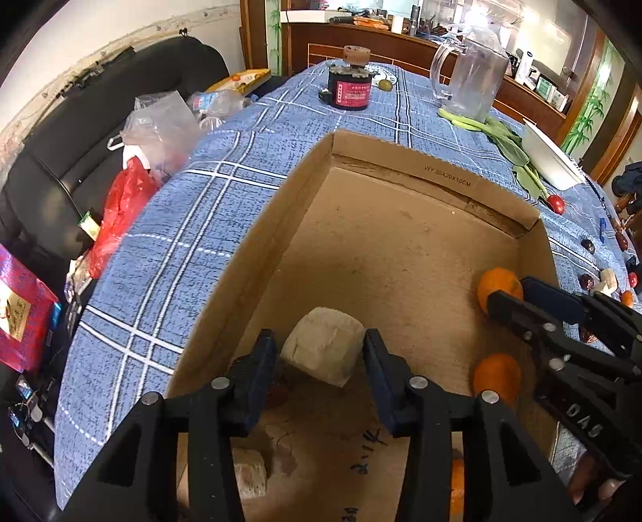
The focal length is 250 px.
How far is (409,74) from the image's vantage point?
382mm

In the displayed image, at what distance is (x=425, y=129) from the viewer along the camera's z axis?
26.3cm

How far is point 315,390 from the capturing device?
11.9 centimetres

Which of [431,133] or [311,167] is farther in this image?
[431,133]

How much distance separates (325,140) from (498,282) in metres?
0.16

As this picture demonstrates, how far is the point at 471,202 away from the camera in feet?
0.59

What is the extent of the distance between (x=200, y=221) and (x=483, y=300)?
8.13 inches

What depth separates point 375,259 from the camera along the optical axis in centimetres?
16.1

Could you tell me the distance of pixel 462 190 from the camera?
0.572ft

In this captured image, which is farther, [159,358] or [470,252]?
[470,252]

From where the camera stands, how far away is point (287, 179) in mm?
144

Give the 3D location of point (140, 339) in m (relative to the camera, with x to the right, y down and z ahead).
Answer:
(-0.112, 0.043, 0.119)

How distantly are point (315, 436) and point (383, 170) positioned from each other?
199mm

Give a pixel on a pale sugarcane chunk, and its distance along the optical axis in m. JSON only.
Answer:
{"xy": [321, 349], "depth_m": 0.098}

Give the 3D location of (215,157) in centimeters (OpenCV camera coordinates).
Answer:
(-9.8, -10.6, 20.0)

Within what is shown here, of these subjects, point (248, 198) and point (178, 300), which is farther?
point (248, 198)

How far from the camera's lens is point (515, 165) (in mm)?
253

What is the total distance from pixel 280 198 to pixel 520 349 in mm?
200

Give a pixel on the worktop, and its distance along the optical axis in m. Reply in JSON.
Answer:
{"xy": [168, 224], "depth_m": 0.162}

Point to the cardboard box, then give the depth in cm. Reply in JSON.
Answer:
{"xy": [401, 249], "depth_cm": 16.6}
